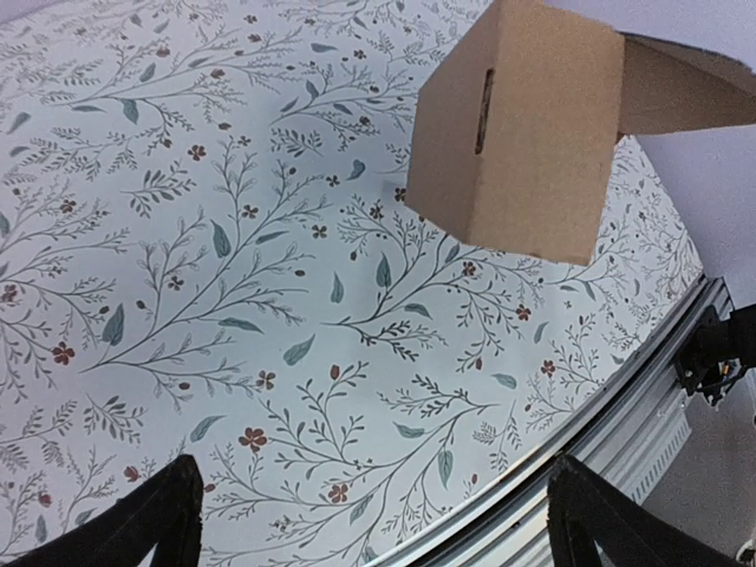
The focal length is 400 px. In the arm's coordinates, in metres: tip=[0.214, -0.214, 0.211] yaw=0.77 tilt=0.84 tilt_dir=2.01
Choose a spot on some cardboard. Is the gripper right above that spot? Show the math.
Cardboard: at (523, 111)
Going straight down, the gripper lands at: (280, 438)
Offset right in the picture ≈ 0.042 m
Offset up in the picture ≈ 0.111 m
Picture right, in the arm's axes = (cos(yaw), sin(yaw)) = (cos(0.77), sin(0.77)) = (0.718, 0.696)
Picture up, in the arm's axes = (-sin(yaw), cos(yaw)) = (-0.696, 0.718)
Move = offset right × picture right + offset up × picture up = 0.042 × (0.718, 0.696) + 0.111 × (-0.696, 0.718) = (-0.047, 0.109) m
New position = tip + move = (0.214, -0.214) + (-0.047, 0.109) = (0.167, -0.105) m
Distance to move = √((-0.047)² + 0.109²) = 0.119 m
Lined up (within 0.02 m)? 0.119 ≥ 0.02, so no
